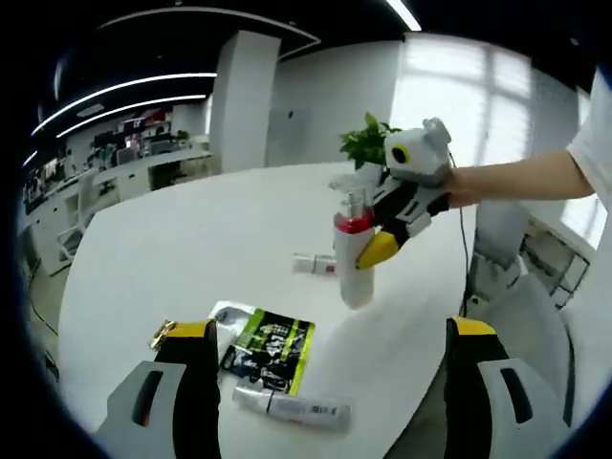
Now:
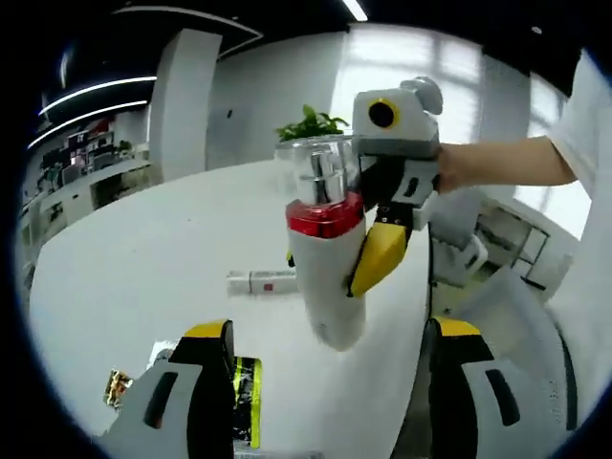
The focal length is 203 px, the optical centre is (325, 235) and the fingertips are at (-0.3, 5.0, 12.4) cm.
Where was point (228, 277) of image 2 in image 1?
[294, 256]
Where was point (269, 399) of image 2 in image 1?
[314, 356]
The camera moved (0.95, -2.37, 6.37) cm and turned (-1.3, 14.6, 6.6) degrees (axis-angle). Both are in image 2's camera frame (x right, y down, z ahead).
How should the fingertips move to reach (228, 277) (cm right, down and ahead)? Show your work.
Match in image 1: (294, 256)
Lens distortion: too large to triangulate
Estimated depth ≈ 29.1 cm
Right of the camera ≈ -15.6 cm
Down from the camera ≈ 6.7 cm
From the fingertips = (right, down, depth) - fingertips = (-15.6, 6.7, 29.1) - (-0.3, 5.0, 12.4) = (-15.3, 1.7, 16.7) cm
Would the fingertips close on that exact spot? no
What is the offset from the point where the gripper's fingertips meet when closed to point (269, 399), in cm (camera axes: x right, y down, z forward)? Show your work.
Match in image 1: (314, 356)
Lens distortion: too large to triangulate
Estimated depth ≈ 16.3 cm
Right of the camera ≈ -6.3 cm
Down from the camera ≈ 18.1 cm
From the fingertips = (right, down, depth) - fingertips = (-6.3, 18.1, 16.3) - (-0.3, 5.0, 12.4) = (-6.0, 13.1, 3.9) cm
Would the fingertips close on that exact spot? no
